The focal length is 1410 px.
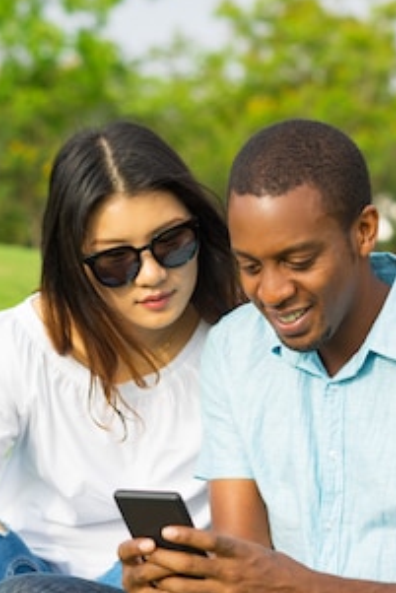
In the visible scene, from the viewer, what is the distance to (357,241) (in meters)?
3.31

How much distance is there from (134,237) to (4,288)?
11.9 m

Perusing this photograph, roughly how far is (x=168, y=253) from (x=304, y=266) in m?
0.61

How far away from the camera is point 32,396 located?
3.75 m

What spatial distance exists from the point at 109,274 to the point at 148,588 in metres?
1.04

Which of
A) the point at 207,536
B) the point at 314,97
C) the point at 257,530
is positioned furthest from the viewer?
the point at 314,97

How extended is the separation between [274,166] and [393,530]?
0.87 m

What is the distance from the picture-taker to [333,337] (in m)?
3.37

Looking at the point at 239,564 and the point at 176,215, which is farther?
the point at 176,215

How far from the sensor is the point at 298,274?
3219 millimetres

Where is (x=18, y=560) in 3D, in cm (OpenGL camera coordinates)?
(-45, -67, -353)

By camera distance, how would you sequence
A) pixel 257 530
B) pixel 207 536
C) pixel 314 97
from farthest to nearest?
pixel 314 97 → pixel 257 530 → pixel 207 536

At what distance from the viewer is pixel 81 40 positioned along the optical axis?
30048 millimetres

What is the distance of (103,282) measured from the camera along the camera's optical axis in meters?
3.74

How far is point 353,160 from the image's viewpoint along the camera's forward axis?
3.32m

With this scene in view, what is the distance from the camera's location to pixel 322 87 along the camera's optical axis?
36497mm

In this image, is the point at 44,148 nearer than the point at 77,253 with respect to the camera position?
No

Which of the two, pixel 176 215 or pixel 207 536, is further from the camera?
pixel 176 215

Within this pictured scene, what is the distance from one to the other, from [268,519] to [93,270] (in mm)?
822

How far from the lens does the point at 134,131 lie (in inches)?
151

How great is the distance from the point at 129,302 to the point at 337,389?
2.26 feet

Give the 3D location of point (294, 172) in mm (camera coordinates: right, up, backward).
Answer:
(218, 279, -3217)

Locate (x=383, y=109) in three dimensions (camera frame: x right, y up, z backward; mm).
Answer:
(4657, 4689, -35944)
